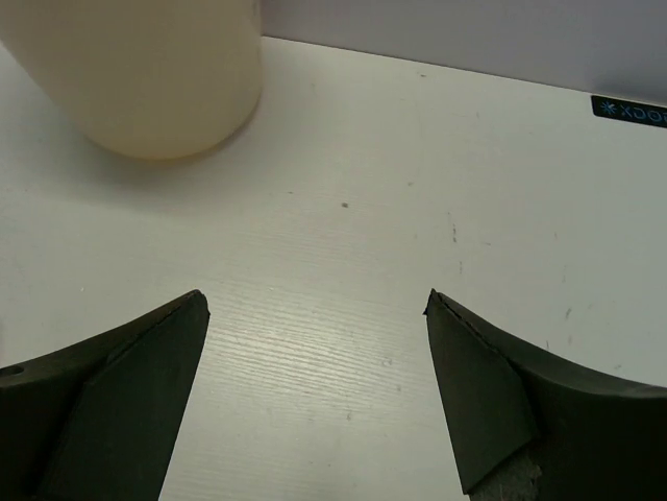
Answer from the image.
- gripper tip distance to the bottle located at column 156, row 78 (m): 0.259
